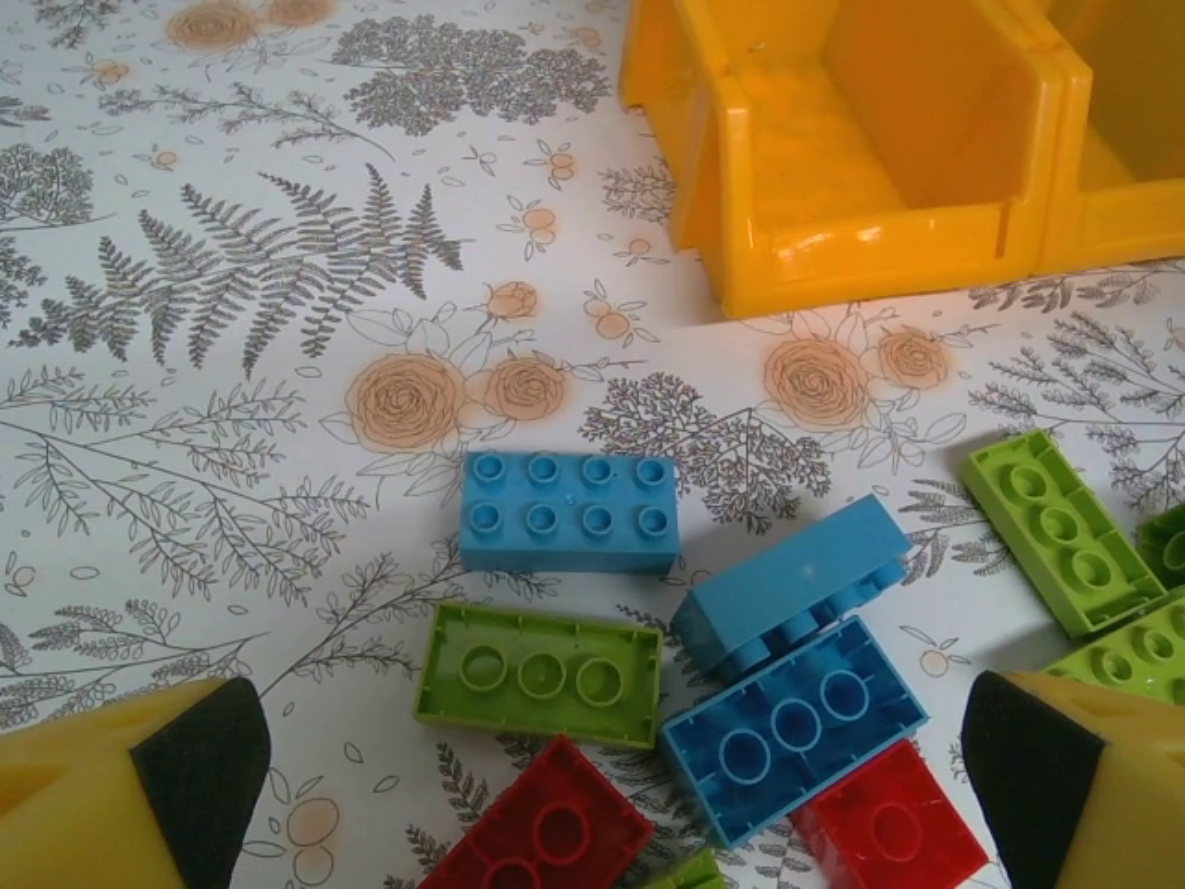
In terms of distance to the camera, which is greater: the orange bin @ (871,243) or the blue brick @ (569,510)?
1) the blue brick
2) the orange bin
2
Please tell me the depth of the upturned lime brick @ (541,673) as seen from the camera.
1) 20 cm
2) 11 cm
1
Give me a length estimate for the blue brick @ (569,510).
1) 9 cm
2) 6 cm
2
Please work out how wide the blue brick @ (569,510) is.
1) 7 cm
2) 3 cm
2
